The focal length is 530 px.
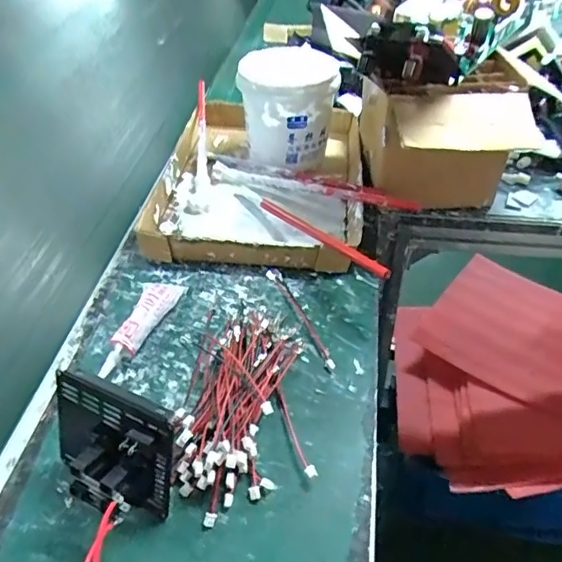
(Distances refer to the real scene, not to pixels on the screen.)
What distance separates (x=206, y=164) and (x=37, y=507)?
44.9 centimetres

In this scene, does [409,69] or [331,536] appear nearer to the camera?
[331,536]

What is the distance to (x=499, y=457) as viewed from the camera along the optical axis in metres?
0.841

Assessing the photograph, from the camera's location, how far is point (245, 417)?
0.396 metres

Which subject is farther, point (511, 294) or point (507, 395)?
point (511, 294)

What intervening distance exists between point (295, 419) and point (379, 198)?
26.5 cm

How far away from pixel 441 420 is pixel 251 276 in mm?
618

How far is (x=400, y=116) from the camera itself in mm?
504

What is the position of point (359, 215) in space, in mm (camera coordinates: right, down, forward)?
(85, -71, 574)

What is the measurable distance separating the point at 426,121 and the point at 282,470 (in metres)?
0.346

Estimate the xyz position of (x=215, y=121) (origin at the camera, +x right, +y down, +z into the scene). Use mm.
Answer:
(-99, -242, 794)

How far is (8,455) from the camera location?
0.412m

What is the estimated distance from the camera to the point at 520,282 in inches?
42.62

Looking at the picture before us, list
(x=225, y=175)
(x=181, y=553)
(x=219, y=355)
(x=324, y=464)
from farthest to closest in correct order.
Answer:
(x=225, y=175) → (x=219, y=355) → (x=324, y=464) → (x=181, y=553)

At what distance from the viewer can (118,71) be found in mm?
1098

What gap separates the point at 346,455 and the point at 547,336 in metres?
0.753

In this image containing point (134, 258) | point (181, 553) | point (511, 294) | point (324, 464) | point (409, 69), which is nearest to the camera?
point (181, 553)

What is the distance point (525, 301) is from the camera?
3.462 feet

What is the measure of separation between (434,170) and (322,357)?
228mm

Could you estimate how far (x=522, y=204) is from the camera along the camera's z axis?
614mm

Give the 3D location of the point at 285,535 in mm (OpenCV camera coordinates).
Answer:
(3, 174, 361)

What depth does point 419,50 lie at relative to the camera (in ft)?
1.541

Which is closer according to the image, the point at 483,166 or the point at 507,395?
the point at 483,166
